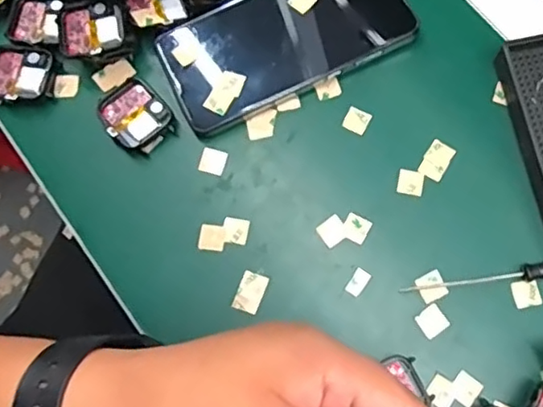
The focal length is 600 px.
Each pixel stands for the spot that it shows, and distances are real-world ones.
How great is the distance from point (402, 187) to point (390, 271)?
0.053 meters

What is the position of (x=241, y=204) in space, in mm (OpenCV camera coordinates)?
(-17, 0, 383)

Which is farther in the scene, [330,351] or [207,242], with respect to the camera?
[207,242]

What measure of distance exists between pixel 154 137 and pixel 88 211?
61mm

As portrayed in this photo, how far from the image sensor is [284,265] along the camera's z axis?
371mm

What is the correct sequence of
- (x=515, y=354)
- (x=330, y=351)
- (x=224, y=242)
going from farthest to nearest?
(x=224, y=242) > (x=515, y=354) > (x=330, y=351)

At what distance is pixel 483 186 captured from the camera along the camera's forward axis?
366 millimetres

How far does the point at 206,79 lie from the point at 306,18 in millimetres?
77

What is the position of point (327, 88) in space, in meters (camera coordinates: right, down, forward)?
(0.038, -0.076, 0.392)

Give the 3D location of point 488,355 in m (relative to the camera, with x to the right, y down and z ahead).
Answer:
(0.127, 0.089, 0.342)

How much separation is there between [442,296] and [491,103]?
13.1cm

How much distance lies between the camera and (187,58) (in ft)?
1.321

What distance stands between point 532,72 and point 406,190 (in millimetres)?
111

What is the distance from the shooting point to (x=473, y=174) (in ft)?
1.211

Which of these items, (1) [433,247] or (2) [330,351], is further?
(1) [433,247]

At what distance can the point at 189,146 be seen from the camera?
39.7 cm

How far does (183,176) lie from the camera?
395 millimetres

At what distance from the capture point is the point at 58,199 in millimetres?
397

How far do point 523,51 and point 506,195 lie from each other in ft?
0.307

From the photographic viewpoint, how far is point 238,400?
21.9cm

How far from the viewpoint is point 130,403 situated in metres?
0.231

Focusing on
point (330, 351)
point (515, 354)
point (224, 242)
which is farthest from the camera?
point (224, 242)

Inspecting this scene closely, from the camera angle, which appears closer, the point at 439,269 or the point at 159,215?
the point at 439,269
